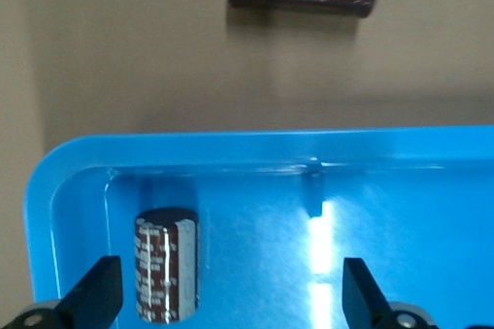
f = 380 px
Q: Is the capacitor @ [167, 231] currently left of the gripper? (yes/no)
A: yes
Q: Relative position in the image: is the capacitor right or left of the blue tray @ [449, 212]?
A: left
